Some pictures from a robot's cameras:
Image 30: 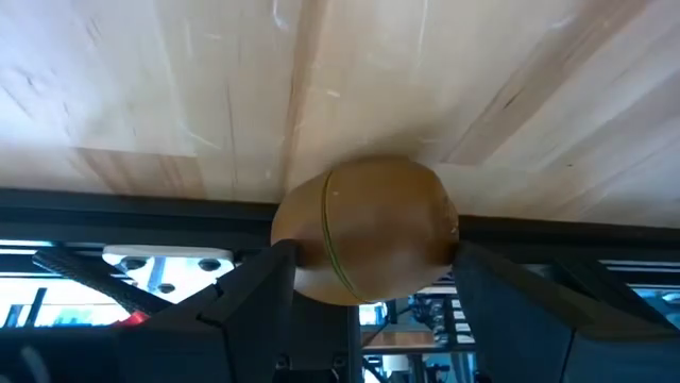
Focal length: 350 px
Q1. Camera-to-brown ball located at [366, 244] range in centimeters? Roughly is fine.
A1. About 10 cm.

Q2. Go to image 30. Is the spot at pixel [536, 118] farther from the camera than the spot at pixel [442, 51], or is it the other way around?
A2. The spot at pixel [536, 118].

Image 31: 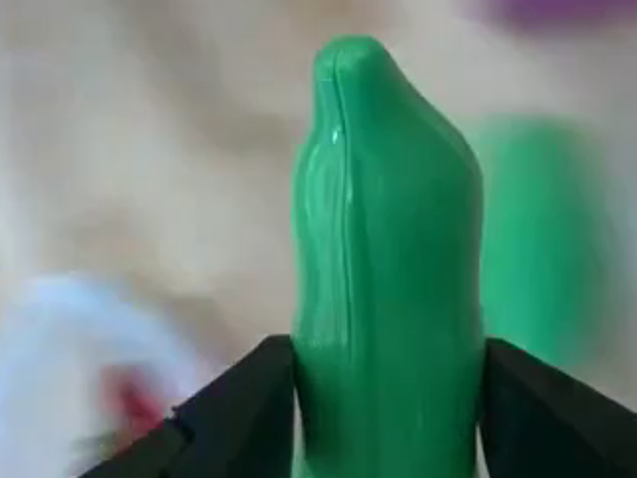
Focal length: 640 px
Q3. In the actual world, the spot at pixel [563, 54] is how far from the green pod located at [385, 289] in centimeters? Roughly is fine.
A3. About 16 cm.

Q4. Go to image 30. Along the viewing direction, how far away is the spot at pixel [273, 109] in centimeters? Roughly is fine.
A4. About 10 cm.

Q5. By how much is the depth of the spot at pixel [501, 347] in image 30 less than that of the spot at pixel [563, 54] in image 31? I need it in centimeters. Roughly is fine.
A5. 14 cm.

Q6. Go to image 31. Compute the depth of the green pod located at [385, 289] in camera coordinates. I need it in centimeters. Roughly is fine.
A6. About 9 cm.

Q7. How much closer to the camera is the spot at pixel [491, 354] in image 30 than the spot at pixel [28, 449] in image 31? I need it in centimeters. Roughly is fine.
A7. 22 cm.

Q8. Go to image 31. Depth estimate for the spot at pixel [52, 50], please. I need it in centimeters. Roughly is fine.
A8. About 31 cm.

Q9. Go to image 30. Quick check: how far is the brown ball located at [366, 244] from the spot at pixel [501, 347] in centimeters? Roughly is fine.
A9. About 4 cm.

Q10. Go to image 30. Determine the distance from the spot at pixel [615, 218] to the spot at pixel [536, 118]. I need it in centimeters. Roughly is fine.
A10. About 12 cm.

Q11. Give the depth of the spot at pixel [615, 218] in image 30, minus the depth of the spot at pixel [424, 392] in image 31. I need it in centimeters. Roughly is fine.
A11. 9 cm.

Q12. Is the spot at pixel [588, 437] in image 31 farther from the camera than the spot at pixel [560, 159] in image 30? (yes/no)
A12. No.

